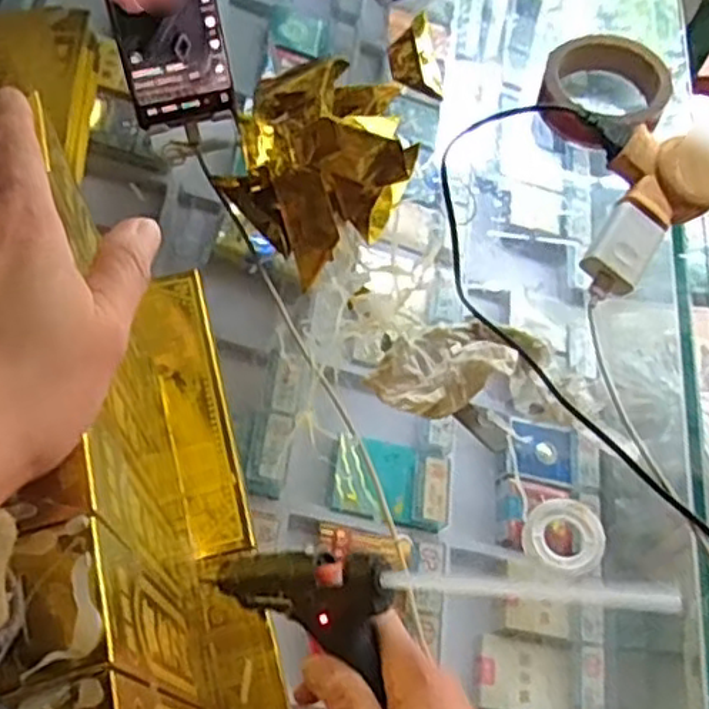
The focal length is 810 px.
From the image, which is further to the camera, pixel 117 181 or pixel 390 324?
pixel 117 181

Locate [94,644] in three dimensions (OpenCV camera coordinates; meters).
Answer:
(-0.070, 0.078, 0.214)

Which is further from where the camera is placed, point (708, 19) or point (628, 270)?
point (708, 19)

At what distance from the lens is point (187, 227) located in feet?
2.306

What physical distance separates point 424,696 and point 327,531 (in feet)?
0.876

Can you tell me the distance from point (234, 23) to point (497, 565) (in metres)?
0.583

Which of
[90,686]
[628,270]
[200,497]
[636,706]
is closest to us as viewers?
[90,686]

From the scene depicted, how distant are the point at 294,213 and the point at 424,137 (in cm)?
32.7

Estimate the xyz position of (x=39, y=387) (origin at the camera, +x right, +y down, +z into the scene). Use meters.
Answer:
(-0.085, 0.009, 0.219)

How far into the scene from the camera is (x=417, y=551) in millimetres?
631

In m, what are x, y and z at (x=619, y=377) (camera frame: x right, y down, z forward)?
(0.244, 0.021, 0.752)

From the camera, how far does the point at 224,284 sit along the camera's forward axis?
0.702 metres

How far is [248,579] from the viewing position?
41.8 centimetres

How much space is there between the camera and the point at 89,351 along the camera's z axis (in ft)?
0.765

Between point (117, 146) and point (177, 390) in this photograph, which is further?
point (117, 146)

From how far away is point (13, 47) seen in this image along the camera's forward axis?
2.168ft

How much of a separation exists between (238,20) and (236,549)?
1.904ft

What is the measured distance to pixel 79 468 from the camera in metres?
0.239

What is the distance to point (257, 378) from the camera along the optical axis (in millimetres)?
642

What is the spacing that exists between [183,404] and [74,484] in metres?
0.271

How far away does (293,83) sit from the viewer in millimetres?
656

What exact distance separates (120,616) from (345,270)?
1.262 ft

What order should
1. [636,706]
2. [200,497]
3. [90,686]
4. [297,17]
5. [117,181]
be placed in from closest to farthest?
[90,686], [200,497], [636,706], [117,181], [297,17]
